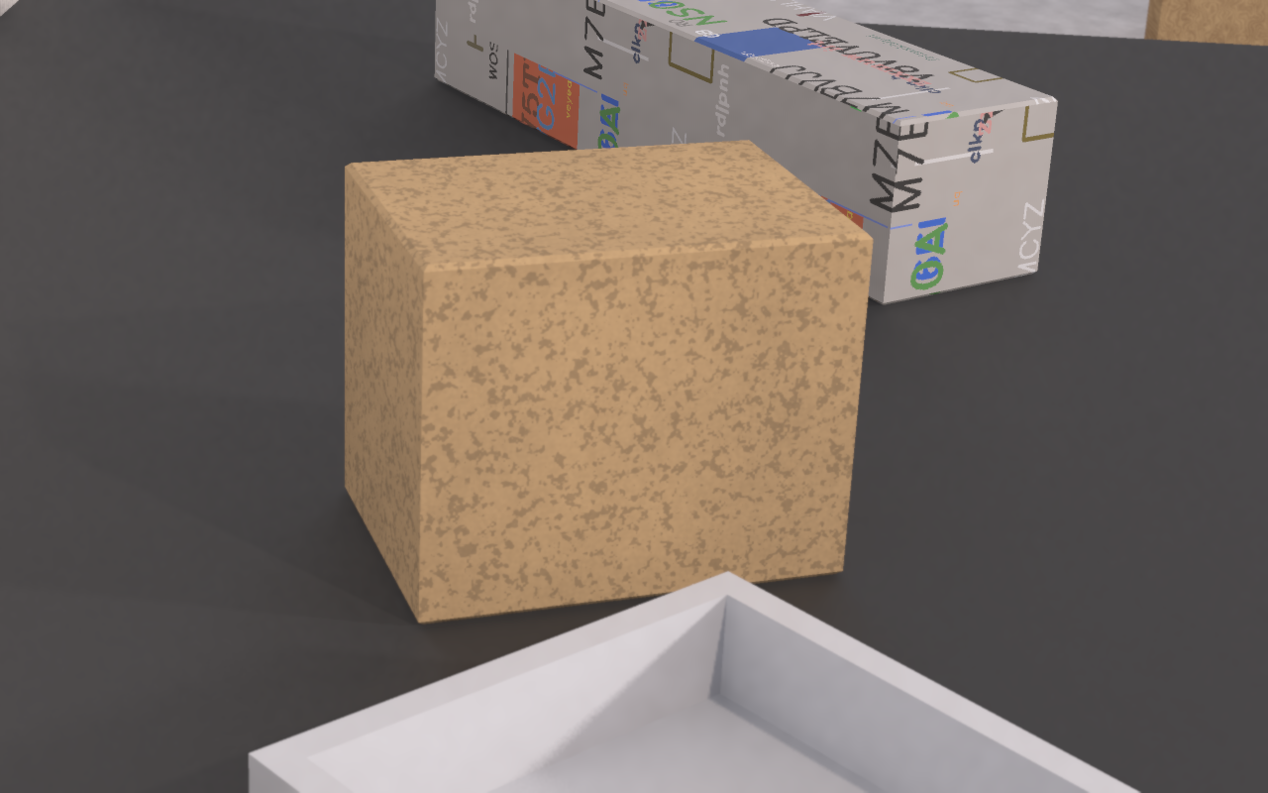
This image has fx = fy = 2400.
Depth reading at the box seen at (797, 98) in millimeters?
488
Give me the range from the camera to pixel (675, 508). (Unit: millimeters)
354
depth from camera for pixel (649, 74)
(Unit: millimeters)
531
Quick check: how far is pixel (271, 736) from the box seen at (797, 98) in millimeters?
216
